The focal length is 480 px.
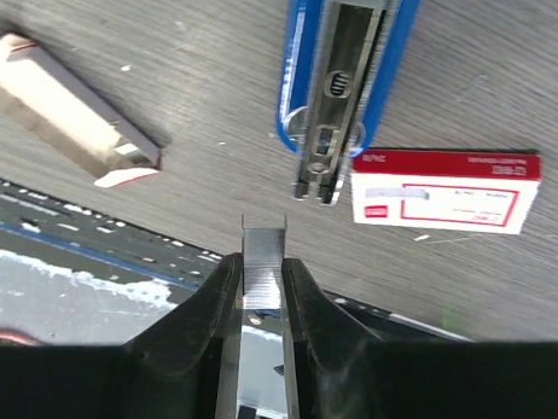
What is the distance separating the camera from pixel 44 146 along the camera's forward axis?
22.9 centimetres

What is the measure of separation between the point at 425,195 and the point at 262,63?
84 millimetres

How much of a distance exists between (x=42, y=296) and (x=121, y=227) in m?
0.209

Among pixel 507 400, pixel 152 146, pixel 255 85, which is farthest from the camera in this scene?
pixel 152 146

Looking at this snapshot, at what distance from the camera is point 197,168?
22.3cm

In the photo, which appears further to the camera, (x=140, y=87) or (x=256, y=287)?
(x=140, y=87)

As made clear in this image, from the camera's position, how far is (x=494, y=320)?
12.43 inches

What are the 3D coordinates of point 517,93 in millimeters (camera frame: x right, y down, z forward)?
(78, -38, 155)

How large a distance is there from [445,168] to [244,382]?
1.687 ft

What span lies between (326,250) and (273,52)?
14.0cm

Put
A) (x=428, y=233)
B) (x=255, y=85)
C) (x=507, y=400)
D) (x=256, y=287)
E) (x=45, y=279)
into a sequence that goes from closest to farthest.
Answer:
(x=507, y=400) < (x=256, y=287) < (x=255, y=85) < (x=428, y=233) < (x=45, y=279)

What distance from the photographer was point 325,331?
0.084 m

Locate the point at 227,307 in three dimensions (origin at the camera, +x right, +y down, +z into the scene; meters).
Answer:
(-0.011, 0.020, 0.097)

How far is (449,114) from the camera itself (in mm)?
167

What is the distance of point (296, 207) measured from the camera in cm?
23.7

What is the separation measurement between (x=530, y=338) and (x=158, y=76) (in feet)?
1.001

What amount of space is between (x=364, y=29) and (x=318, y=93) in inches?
0.94

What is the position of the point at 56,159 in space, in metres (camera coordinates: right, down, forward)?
(-0.113, -0.025, 0.238)

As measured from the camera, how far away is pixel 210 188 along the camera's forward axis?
0.778 ft

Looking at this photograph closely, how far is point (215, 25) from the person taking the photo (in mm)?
152

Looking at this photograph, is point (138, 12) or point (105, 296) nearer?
point (138, 12)

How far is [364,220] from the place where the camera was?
216 millimetres

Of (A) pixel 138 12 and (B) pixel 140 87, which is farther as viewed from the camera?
(B) pixel 140 87
